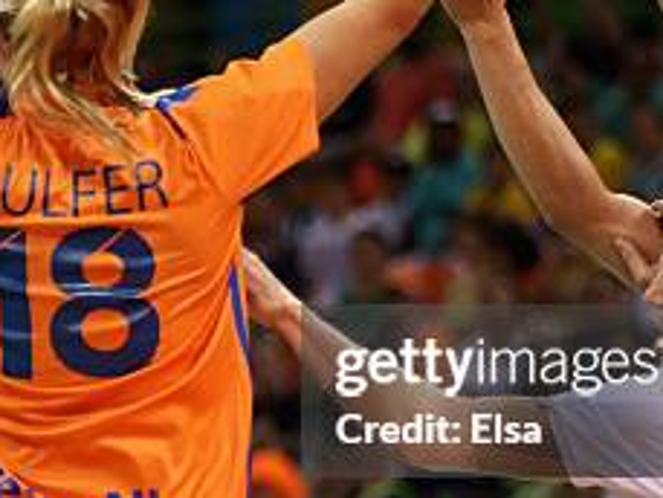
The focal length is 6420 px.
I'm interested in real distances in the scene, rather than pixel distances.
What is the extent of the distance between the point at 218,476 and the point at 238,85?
0.58m

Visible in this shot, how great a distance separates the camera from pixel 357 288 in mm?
27502

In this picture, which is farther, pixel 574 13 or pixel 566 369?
pixel 574 13

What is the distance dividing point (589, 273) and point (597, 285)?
13.6 inches

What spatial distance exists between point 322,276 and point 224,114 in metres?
19.6

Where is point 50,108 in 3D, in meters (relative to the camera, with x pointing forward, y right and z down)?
(9.30, -0.41, -0.20)

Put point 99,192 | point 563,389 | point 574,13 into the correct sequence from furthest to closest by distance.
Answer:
point 574,13 → point 563,389 → point 99,192

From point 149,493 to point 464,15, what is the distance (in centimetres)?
200

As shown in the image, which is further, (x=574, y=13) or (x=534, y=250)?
(x=574, y=13)

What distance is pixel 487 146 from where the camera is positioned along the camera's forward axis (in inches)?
1155

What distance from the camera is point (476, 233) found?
26.5 m

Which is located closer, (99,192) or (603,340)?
(99,192)

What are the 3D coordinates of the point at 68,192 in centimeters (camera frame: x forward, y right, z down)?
(936, -38, -8)

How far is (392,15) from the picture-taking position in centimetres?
965

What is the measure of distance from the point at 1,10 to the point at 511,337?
10.8ft

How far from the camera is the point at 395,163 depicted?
98.8 ft

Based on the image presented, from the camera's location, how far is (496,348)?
12.0 m

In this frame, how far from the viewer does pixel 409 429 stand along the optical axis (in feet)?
31.7

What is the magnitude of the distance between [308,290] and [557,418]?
65.1ft

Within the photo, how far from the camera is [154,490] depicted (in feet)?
30.8

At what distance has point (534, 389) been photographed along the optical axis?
11.4 meters

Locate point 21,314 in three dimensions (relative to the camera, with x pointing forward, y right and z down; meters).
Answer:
(9.39, -0.45, 0.10)

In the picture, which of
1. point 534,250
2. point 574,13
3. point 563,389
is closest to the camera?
point 563,389
